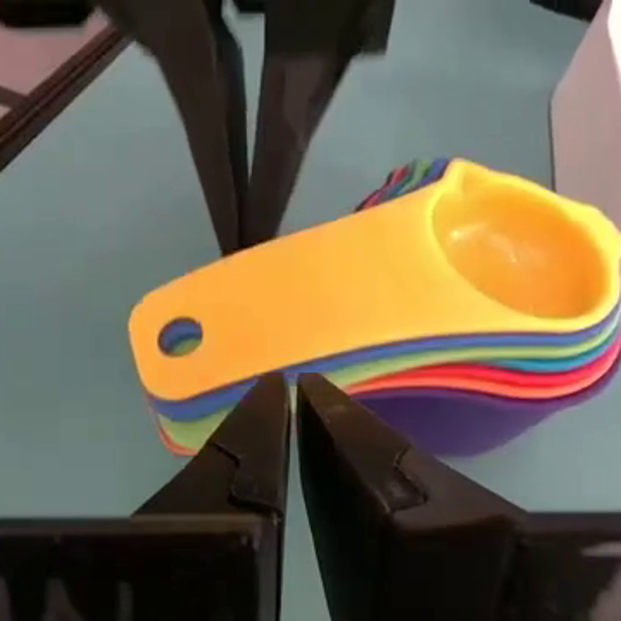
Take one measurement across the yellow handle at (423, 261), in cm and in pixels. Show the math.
Real size ≈ 12.3 cm
Endpoints: (131, 313), (593, 232)
Size in pixels = √((593 - 131)² + (313 - 232)²) = 469 px
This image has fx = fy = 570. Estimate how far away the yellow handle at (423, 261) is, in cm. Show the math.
Distance = focal length × real size / size in pixels = 570 × 12.3 / 469 = 14.9 cm
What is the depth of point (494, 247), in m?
0.160
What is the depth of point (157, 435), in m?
0.178
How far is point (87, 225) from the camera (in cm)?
22.4
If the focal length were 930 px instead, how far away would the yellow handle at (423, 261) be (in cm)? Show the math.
Distance = focal length × real size / size in pixels = 930 × 12.3 / 469 = 24.4 cm
